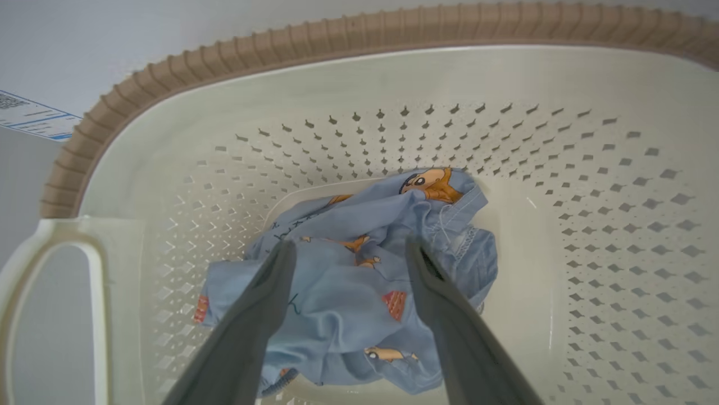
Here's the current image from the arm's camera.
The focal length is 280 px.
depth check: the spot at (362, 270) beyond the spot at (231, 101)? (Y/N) Y
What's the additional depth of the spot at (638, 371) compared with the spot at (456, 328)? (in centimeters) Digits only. 6.4
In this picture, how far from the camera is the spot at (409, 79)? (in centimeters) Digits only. 10.2
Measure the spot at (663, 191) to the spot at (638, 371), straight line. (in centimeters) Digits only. 9.8
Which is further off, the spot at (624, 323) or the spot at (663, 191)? spot at (624, 323)
